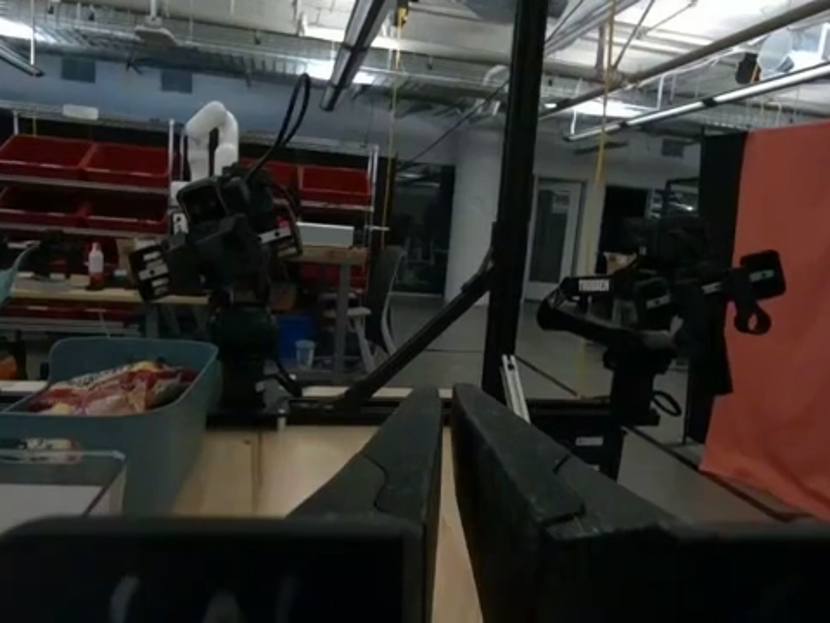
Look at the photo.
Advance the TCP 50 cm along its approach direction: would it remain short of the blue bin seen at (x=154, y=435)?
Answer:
no
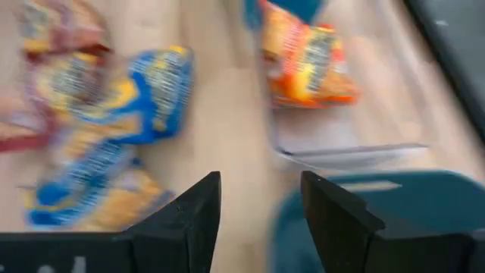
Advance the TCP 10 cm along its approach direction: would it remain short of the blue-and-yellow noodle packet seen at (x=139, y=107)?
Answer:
yes
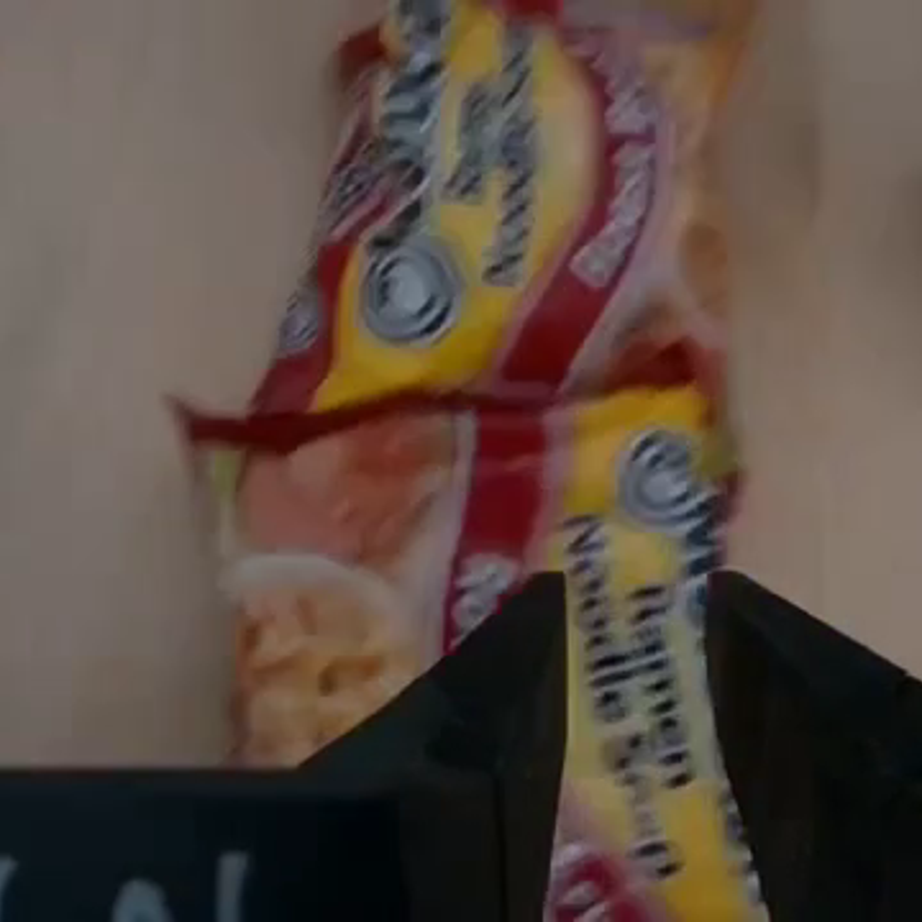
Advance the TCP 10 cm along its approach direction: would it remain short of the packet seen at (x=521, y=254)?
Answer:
no
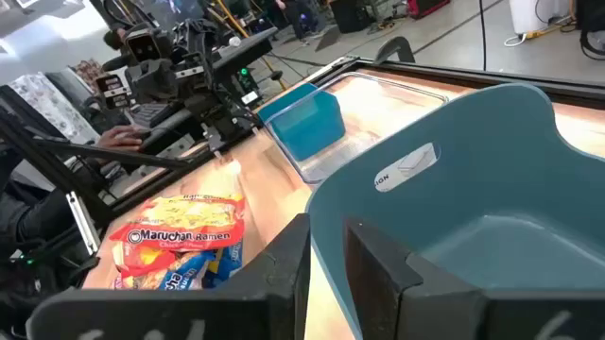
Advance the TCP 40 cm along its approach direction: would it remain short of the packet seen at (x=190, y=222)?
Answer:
no
